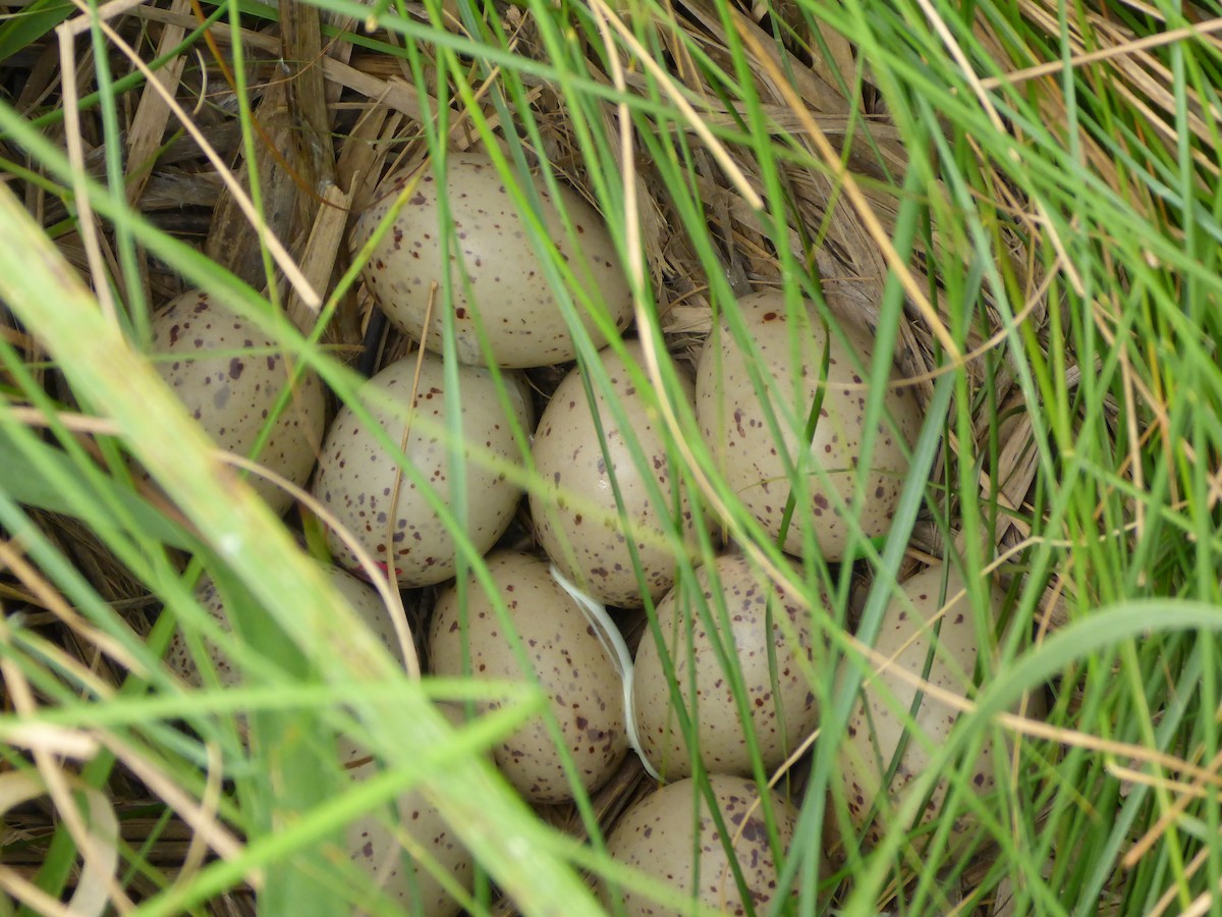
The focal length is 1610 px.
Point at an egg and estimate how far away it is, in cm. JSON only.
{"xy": [929, 715], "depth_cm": 23.7}
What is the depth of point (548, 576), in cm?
27.4
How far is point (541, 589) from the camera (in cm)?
26.9
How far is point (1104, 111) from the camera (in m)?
0.19
